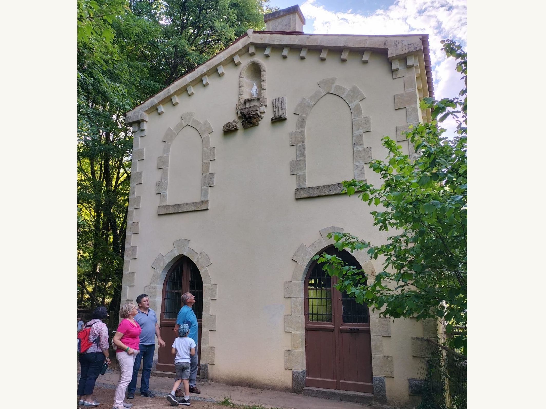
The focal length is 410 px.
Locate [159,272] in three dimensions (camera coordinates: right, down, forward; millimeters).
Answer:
(-2421, 1443, 8659)

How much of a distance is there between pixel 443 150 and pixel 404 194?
1.74ft

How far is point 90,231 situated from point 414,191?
38.8 feet

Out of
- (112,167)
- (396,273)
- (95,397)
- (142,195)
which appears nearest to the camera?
(396,273)

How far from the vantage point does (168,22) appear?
15.8 m

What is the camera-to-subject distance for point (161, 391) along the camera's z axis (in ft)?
22.4

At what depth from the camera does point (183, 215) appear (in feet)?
28.9

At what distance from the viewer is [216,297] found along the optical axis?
791 cm

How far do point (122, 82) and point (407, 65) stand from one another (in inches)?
350

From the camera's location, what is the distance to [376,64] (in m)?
7.33

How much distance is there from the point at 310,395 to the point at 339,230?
2727 mm

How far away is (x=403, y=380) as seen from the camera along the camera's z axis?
5.98 metres

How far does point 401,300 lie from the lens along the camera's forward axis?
13.5 ft

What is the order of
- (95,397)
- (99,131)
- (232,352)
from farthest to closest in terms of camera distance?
(99,131)
(232,352)
(95,397)

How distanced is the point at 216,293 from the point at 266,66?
15.8 ft

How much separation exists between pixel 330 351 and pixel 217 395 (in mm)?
1982

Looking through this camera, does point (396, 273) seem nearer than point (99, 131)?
Yes

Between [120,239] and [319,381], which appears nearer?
[319,381]

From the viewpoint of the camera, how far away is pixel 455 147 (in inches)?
157

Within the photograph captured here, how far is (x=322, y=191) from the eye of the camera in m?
7.21

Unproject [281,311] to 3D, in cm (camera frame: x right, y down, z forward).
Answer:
(14, 190, 717)

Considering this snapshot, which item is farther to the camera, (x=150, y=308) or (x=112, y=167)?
(x=112, y=167)

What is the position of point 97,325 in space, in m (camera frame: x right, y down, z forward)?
(-2.41, 1.66, 5.59)
